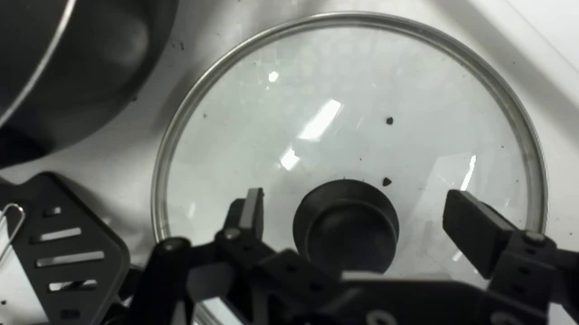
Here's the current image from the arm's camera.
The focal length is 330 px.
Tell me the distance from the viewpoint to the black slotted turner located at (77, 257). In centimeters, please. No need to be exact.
roughly 21 centimeters

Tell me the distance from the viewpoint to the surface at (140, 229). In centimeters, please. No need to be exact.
roughly 24 centimeters

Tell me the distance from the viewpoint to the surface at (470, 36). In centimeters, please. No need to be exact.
roughly 21 centimeters

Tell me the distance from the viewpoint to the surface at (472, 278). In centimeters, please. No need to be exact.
roughly 23 centimeters

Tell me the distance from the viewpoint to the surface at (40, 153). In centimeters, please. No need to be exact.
roughly 18 centimeters

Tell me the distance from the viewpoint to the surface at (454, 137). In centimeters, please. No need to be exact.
roughly 21 centimeters

